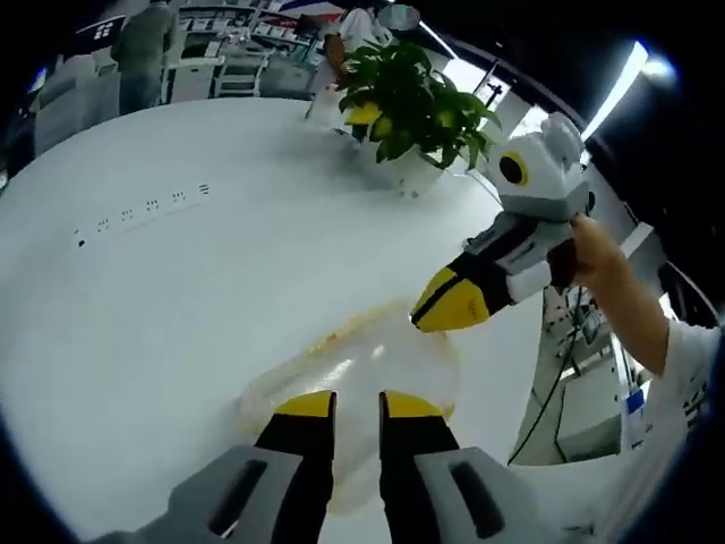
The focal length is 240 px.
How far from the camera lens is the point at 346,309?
273mm

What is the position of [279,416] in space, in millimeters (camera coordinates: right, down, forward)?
(-31, 54, 81)

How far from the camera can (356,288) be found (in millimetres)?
299

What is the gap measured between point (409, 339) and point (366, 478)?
0.567 ft

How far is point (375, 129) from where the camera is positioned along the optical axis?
0.364m

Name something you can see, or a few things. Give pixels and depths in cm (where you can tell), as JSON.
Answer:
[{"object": "broad white table", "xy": [170, 295], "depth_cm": 18.7}, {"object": "clear container", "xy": [340, 368]}, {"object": "potted plant", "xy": [412, 102], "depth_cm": 32.5}]

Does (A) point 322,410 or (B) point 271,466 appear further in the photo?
(A) point 322,410

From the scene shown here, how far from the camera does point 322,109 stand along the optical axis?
57.6 cm

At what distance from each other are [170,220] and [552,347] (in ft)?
10.218

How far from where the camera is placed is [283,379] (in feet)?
0.650

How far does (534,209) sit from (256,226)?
307mm

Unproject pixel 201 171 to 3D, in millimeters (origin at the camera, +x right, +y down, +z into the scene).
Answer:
(-260, -180, 304)

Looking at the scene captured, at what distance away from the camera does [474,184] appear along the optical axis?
1.037 metres

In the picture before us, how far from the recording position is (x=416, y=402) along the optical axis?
0.318 feet

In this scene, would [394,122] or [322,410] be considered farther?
[394,122]

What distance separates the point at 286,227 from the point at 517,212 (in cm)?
27.6

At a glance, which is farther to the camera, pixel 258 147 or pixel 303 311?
pixel 258 147

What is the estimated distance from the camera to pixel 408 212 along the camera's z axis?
0.485 meters
